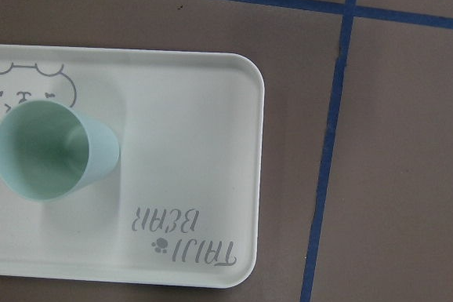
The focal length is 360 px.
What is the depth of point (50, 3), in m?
0.346
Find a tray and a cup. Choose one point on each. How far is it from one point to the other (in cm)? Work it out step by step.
Tray: at (171, 220), depth ≈ 35.8 cm
Cup: at (56, 149), depth ≈ 34.2 cm
Difference in the image plane ≈ 12.5 cm
Depth difference = 35.8 - 34.2 = 1.6 cm
Straight-line distance = √(difference in the image plane² + depth difference²) = √(12.5² + 1.6²) = 12.6 cm
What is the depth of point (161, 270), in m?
0.361
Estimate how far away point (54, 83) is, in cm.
35.0
